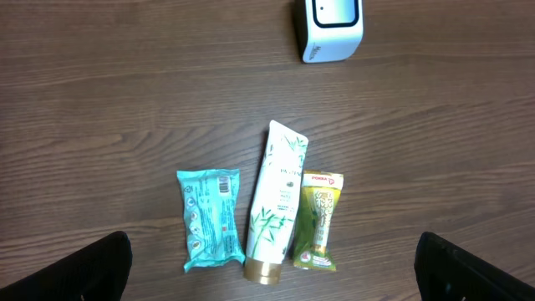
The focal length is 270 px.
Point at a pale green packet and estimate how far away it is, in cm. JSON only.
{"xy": [211, 185], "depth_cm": 36.7}
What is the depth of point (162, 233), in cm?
36.7
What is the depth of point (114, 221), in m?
0.360
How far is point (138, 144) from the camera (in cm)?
38.3
